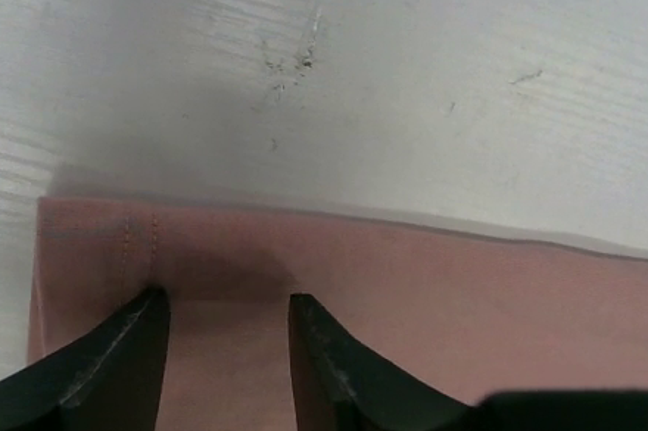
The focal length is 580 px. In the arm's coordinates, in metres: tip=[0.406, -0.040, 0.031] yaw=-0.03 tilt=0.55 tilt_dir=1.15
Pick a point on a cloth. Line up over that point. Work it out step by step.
Cloth: pixel (446, 303)
Where the gripper would land: (223, 294)
Gap right in the picture ~ 0.066 m
Gap up in the picture ~ -0.009 m
Picture right, in the arm's axes = (cos(yaw), sin(yaw)) = (cos(-0.03), sin(-0.03)) = (1.000, -0.030)
Picture up, in the arm's axes = (-sin(yaw), cos(yaw)) = (0.030, 1.000)
Move = gap right * picture right + gap up * picture up = 0.066 * (1.000, -0.030) + (-0.009) * (0.030, 1.000) = (0.066, -0.011) m
New position = tip + move = (0.406, -0.040) + (0.066, -0.011) = (0.472, -0.051) m
Distance to move = sqrt(0.066**2 + (-0.011)**2) = 0.067 m
Lined up before the move (within 0.02 m)? 0.067 >= 0.02, so no
